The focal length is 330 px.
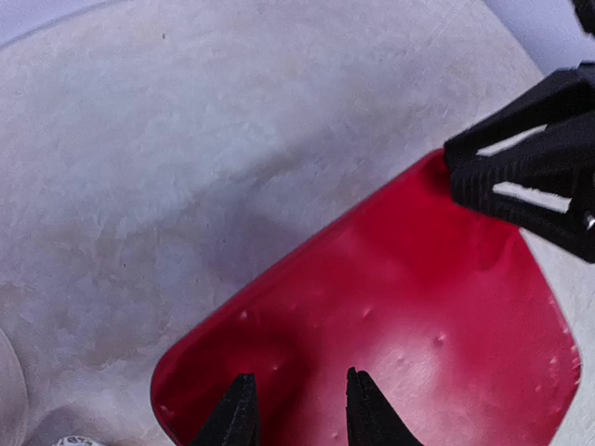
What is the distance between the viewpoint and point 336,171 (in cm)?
21.2

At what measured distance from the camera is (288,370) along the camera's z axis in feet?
0.35

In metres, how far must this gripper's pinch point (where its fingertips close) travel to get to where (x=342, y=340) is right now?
0.03

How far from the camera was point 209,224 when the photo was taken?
0.597ft

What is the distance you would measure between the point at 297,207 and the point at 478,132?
0.365 feet

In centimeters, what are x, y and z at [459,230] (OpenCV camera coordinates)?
(7.5, 0.3, 14.0)

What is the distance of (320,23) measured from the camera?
0.26 metres

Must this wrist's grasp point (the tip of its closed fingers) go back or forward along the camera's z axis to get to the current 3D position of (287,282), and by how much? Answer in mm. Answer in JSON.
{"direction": "forward", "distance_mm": 22}

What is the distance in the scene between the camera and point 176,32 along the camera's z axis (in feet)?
0.72

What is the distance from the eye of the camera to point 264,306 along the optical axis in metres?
0.11

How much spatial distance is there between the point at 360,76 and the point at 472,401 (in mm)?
239

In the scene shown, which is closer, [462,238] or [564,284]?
[462,238]

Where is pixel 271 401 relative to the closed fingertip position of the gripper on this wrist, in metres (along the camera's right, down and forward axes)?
(-0.011, 0.011, 0.008)

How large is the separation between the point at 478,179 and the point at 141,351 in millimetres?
180

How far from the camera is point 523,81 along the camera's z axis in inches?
12.92

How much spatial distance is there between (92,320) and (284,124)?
170mm

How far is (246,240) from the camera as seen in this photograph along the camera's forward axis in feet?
0.61

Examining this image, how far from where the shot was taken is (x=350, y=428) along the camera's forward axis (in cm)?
9.2

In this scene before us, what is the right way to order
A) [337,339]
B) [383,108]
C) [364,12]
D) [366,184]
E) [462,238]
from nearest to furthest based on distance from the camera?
1. [337,339]
2. [462,238]
3. [366,184]
4. [383,108]
5. [364,12]

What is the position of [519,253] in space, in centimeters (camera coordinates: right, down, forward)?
(11.5, 1.5, 14.5)

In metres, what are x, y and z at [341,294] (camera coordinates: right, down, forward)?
(0.016, 0.026, 0.120)

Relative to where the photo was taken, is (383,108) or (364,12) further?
(364,12)

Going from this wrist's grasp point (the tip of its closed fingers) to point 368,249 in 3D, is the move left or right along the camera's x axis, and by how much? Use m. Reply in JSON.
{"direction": "right", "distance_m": 0.026}

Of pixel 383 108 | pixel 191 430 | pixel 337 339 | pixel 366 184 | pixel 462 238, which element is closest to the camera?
pixel 191 430

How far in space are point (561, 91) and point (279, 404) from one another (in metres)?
0.17

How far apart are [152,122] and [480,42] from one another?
385mm

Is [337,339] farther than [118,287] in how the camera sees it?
No
